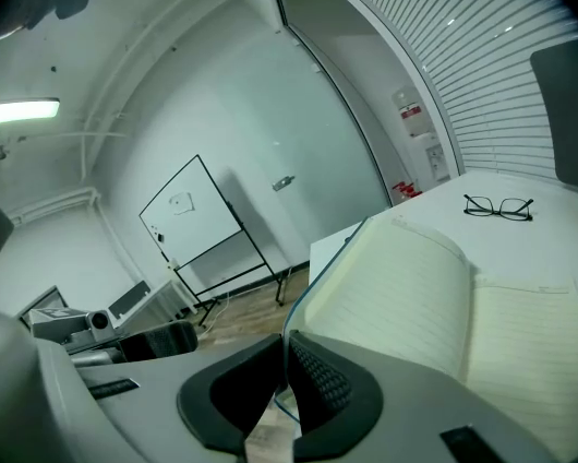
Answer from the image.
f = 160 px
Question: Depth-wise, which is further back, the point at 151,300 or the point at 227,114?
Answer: the point at 151,300

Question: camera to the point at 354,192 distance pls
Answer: 140 cm

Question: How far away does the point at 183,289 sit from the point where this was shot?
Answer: 236 cm

